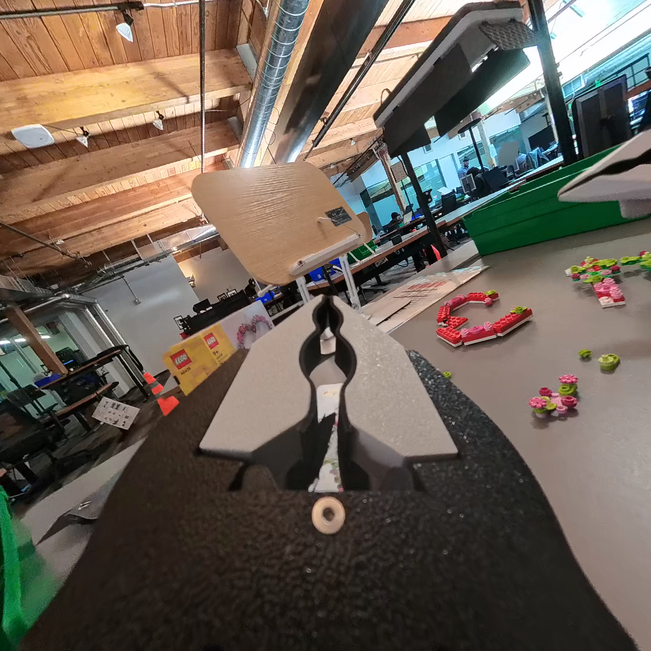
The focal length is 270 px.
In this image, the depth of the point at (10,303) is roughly 16 feet.
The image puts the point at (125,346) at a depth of 16 feet.
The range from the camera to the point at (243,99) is 13 feet.
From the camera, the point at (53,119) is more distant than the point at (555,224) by 6 feet.
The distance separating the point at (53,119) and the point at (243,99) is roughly 8 feet.
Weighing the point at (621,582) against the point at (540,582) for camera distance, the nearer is the point at (540,582).
